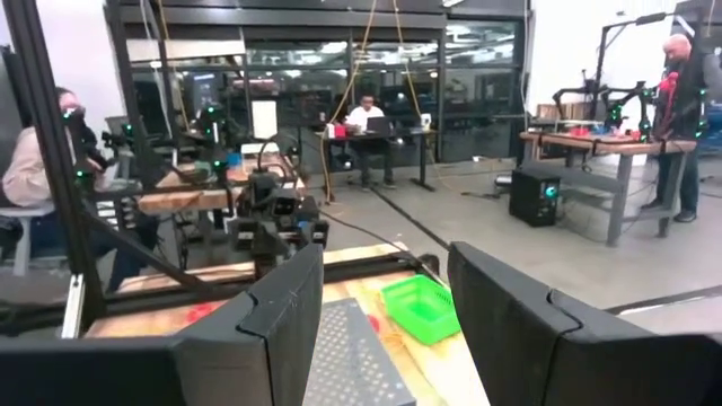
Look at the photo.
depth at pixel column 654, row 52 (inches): 135.2
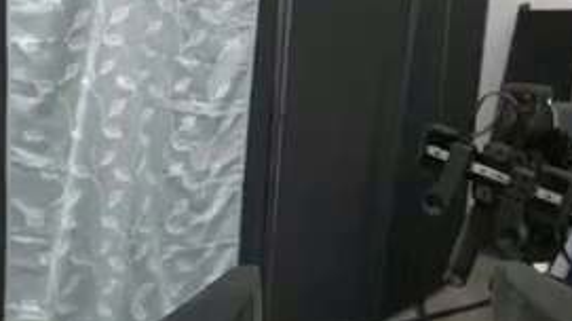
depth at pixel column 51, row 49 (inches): 84.9
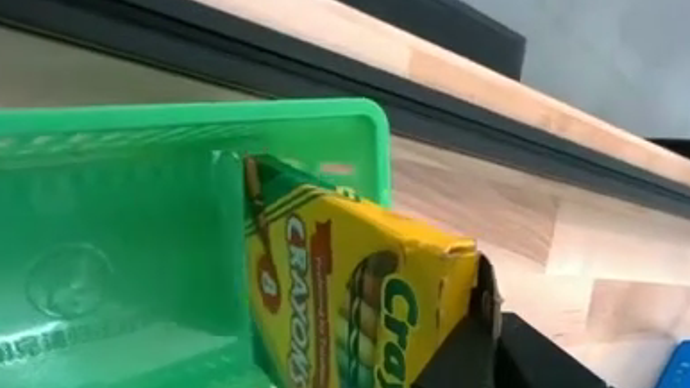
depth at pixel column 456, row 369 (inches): 3.1
